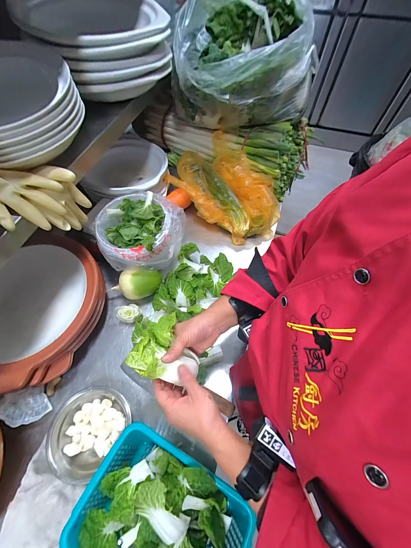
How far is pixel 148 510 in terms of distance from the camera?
0.365 meters

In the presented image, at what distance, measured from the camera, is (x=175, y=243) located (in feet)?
2.175

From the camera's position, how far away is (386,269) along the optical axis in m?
0.171

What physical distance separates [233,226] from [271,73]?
44.1cm

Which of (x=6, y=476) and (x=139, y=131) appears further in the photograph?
(x=139, y=131)

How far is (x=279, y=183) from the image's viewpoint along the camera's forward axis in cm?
87.6

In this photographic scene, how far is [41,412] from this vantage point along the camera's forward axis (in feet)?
1.724

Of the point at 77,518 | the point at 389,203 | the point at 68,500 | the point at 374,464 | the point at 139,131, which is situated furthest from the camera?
the point at 139,131

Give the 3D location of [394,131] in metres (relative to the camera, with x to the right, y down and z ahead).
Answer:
(0.959, -0.719, 1.153)

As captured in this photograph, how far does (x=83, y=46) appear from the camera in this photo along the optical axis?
490 mm

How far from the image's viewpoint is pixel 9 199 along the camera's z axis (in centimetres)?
42.7

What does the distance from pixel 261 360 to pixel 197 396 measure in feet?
0.375

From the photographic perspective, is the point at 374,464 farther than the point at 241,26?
No

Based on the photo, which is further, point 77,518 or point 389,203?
point 77,518

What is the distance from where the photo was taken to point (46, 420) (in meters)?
0.553

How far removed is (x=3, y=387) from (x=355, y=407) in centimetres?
63.9

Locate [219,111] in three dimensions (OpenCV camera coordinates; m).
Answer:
(0.045, -0.513, 0.734)

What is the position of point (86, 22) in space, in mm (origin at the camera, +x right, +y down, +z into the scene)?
(-327, -688, 654)

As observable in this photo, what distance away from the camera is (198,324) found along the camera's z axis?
1.321 feet

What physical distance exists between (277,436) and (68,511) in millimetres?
463

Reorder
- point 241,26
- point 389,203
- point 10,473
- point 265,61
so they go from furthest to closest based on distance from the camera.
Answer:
point 241,26, point 265,61, point 10,473, point 389,203

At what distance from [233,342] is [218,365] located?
0.242 feet

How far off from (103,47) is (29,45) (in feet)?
0.473
